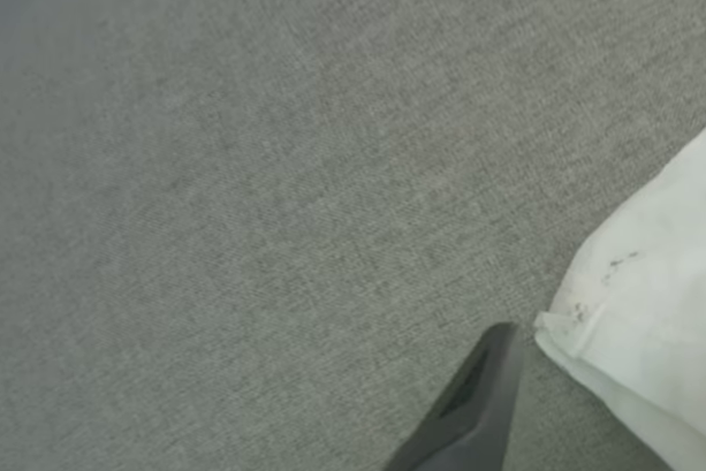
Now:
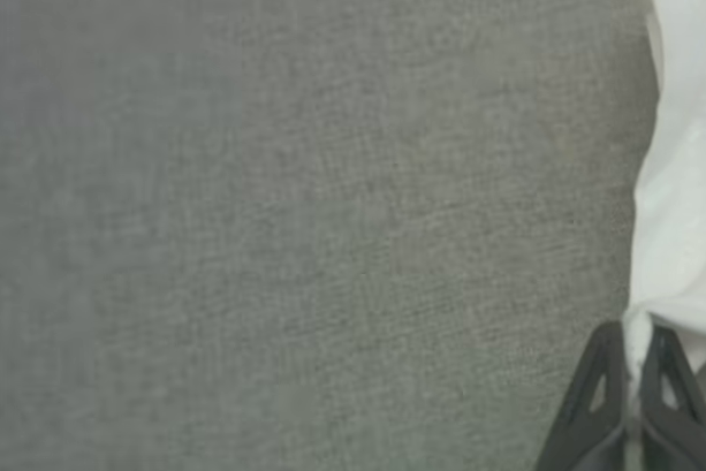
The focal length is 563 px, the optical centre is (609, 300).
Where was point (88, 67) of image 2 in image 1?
out of view
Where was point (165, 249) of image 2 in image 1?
out of view
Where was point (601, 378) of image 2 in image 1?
on the gripper
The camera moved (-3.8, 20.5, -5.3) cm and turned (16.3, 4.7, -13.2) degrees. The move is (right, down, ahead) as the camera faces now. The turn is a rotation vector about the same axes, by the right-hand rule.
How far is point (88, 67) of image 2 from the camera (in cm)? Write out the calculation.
In image 1: out of view, so can't triangulate
Depth by eye ≈ 15.5 cm
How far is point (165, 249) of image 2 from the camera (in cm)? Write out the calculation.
In image 1: out of view, so can't triangulate
Depth by eye ≈ 13.8 cm
